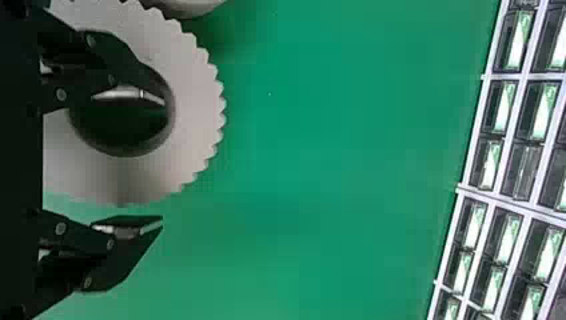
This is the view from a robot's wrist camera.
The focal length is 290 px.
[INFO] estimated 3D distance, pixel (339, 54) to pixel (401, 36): 86 millimetres.
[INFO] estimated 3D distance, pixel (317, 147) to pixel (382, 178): 108 millimetres.
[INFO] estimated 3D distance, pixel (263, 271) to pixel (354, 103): 189 millimetres.
